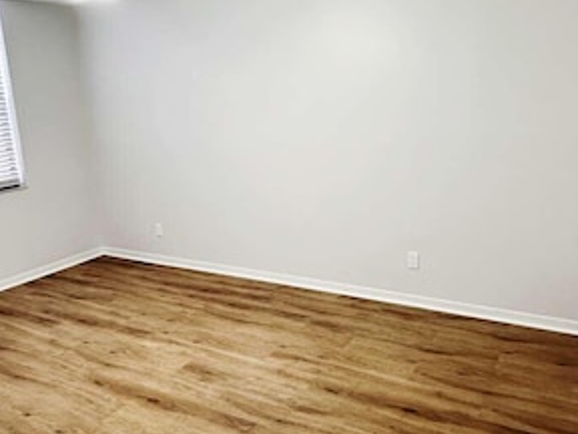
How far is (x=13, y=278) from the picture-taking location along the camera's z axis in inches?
165

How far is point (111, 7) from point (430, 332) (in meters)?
3.70

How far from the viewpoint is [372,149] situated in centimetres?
349

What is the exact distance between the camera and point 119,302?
12.4 ft

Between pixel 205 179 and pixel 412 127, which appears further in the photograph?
pixel 205 179

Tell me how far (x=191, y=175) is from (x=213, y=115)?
584 mm

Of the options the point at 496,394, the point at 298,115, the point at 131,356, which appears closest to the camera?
the point at 496,394

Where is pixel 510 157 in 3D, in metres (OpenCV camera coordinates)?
(1.30, -0.34, 3.09)

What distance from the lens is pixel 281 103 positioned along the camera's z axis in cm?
375

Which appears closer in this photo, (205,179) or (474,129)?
(474,129)

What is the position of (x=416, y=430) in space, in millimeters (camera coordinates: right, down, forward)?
(556, 958, 2236)

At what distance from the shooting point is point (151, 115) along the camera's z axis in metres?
4.39

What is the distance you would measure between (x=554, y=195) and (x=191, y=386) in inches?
91.8

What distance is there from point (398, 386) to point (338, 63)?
83.5 inches

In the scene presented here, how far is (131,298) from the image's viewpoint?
387 cm

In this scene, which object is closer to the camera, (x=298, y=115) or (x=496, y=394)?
(x=496, y=394)

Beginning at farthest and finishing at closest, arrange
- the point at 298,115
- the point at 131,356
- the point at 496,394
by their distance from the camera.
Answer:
the point at 298,115 → the point at 131,356 → the point at 496,394

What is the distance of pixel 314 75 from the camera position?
358 cm

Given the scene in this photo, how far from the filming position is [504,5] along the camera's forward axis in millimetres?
2942

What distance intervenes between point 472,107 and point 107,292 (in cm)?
303

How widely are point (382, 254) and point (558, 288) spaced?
110cm

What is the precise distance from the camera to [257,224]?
4.12 metres

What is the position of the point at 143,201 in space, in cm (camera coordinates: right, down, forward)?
(-140, -13, 467)
